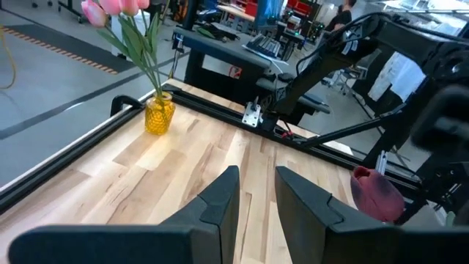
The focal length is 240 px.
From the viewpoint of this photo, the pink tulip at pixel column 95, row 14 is 42.9 cm away.
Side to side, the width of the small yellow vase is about 6.9 cm.
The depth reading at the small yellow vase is 59.4 cm.
